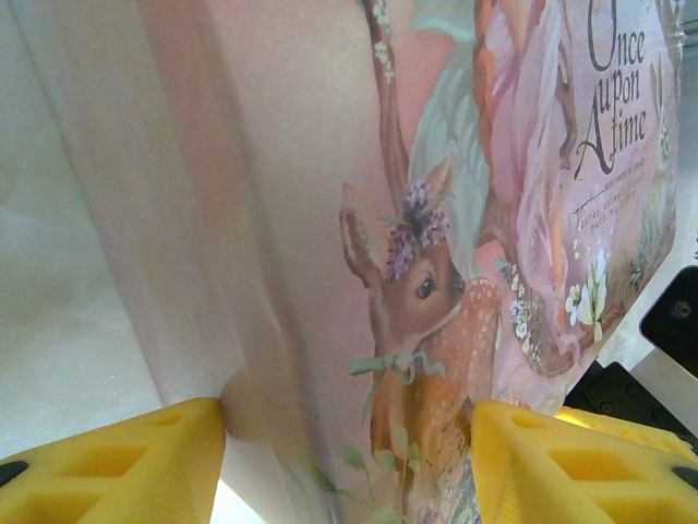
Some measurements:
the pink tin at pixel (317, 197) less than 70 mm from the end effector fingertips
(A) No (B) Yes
B
